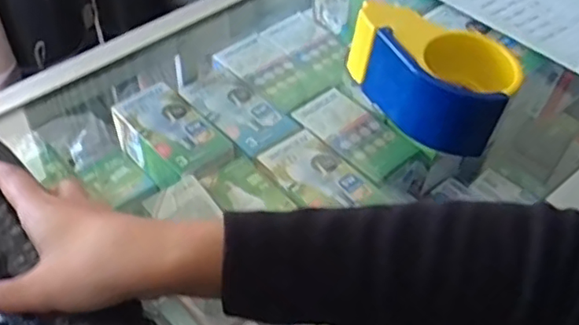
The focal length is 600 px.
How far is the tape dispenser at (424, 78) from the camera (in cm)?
47.1
